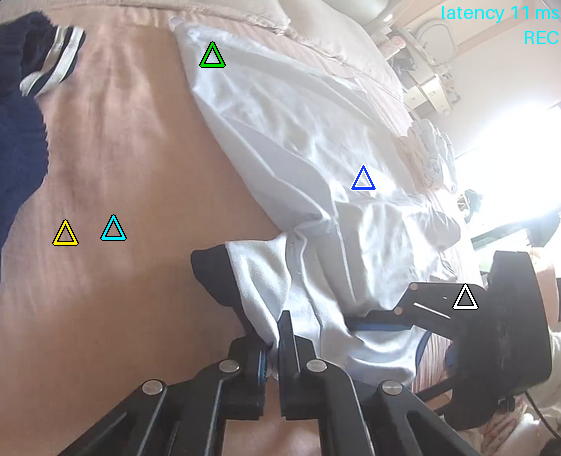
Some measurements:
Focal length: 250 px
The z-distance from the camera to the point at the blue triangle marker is 294 millimeters.
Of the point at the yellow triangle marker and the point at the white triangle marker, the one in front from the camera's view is the point at the yellow triangle marker.
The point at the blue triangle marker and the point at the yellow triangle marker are 306 millimeters apart.
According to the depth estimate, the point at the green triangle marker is 231 millimeters from the camera.
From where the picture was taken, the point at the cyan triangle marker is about 124 millimeters away.
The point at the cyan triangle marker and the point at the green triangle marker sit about 233 millimeters from each other.
